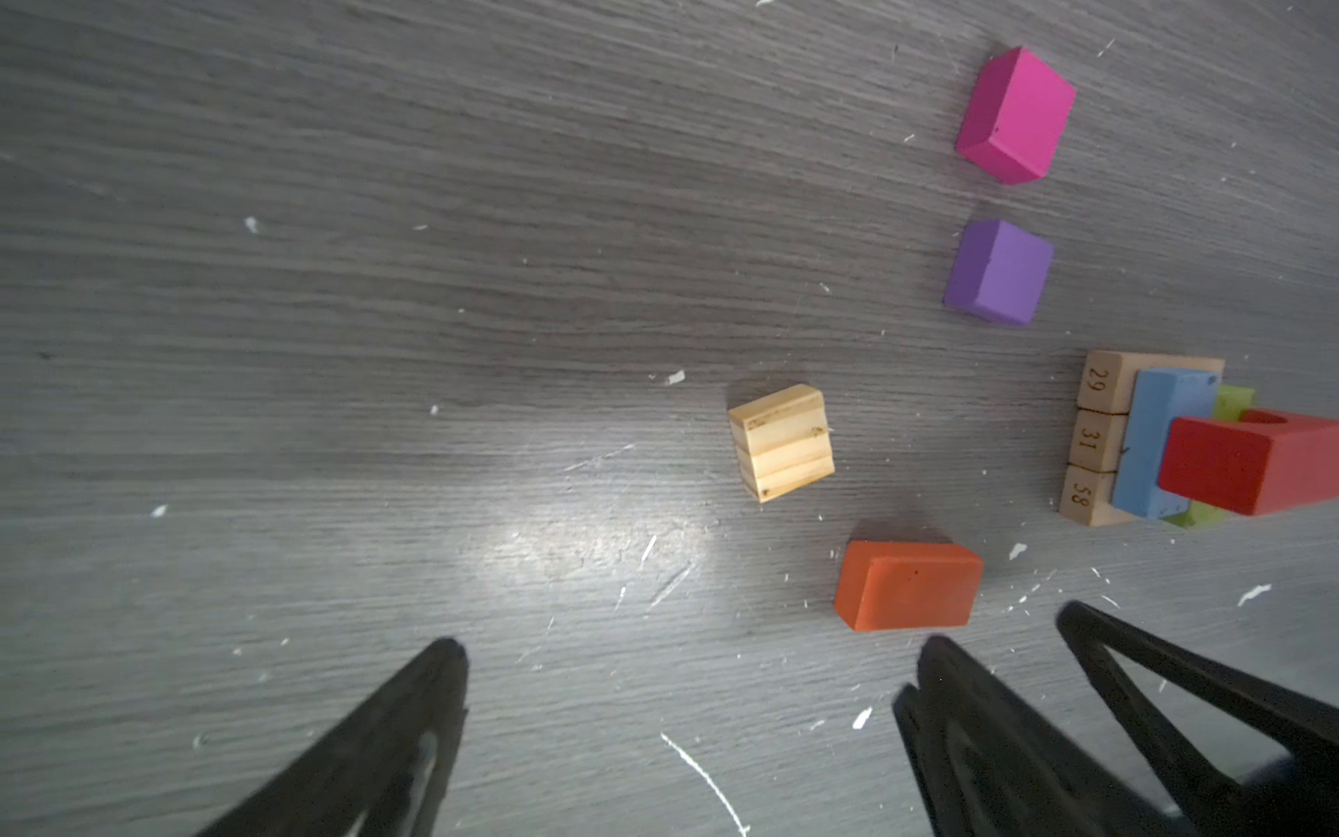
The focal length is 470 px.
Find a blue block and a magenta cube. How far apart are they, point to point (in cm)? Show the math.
Blue block: pixel (1166, 399), depth: about 19.6 cm
Magenta cube: pixel (1016, 116), depth: about 15.9 cm
Difference in the image plane: about 12.7 cm
Depth difference = 19.6 - 15.9 = 3.7 cm
Straight-line distance = sqrt(difference in the image plane^2 + depth difference^2) = sqrt(12.7^2 + 3.7^2) = 13.2 cm
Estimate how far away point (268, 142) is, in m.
0.112
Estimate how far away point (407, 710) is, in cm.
7.7
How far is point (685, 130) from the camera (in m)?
0.141
